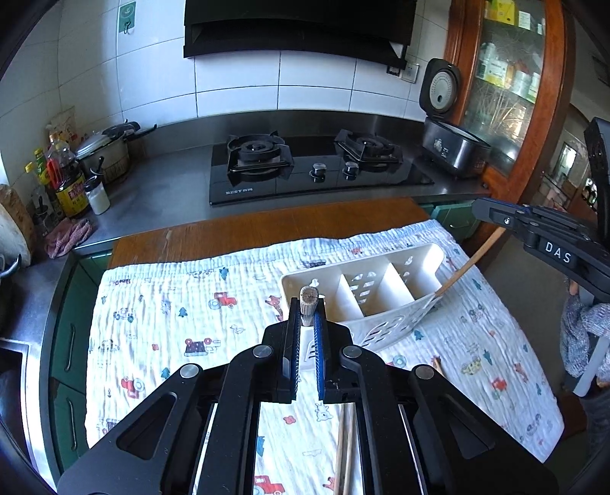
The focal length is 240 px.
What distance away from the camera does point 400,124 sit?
1.03 metres

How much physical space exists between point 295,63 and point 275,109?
21.5cm

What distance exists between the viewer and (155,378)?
0.782 feet

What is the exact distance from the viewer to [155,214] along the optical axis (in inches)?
19.86

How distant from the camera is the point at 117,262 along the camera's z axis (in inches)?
14.64

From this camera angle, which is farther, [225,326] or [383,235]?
[383,235]

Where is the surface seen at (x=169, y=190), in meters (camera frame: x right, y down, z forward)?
(-0.400, -0.163, 0.586)

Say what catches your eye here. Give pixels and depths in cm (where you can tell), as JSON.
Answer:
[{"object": "pot", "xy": [103, 152]}, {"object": "rice cooker", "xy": [450, 145], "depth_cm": 76.1}, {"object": "gas hob", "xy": [317, 168], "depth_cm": 66.3}, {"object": "white divided utensil caddy", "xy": [381, 284], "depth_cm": 27.9}, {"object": "wooden chopstick", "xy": [308, 299], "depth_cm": 10.4}, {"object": "printed cloth", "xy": [172, 305], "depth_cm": 32.9}]

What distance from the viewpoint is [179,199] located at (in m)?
0.55

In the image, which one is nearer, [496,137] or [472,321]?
[472,321]

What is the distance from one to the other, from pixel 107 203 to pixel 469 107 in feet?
5.20

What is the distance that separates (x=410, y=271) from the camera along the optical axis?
0.29 m

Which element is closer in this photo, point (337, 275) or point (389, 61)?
point (337, 275)

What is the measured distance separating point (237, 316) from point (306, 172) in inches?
19.94

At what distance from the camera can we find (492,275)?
123.3 centimetres

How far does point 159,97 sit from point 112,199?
43.9cm

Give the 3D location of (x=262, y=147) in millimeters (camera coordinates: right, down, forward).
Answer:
(-148, -318, 706)

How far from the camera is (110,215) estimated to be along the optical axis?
0.49 metres
